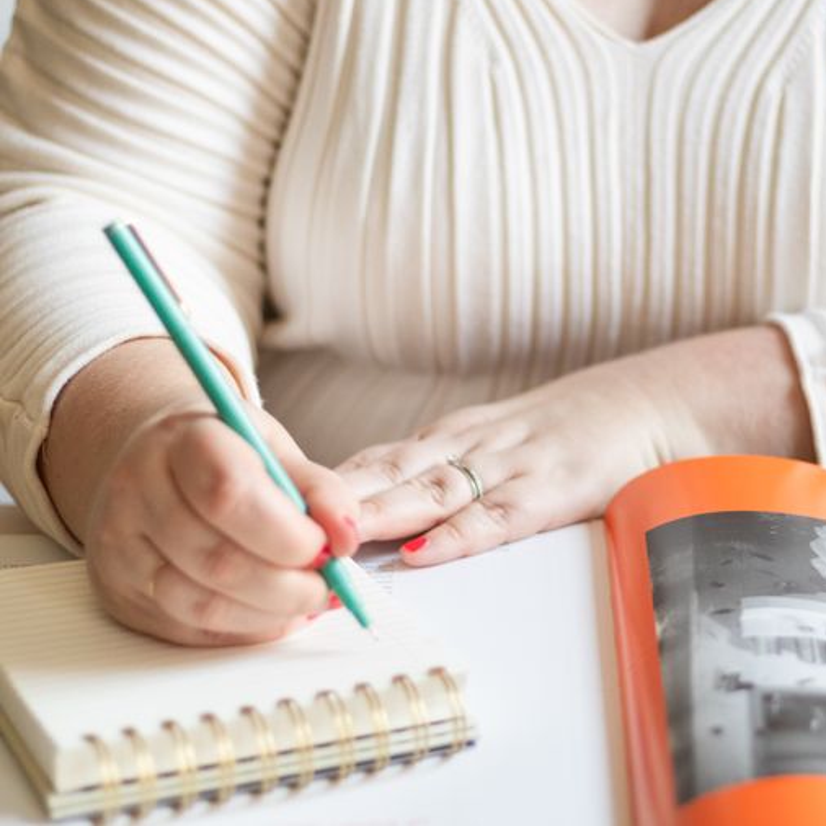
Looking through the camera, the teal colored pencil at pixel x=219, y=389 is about 26.6 in away.
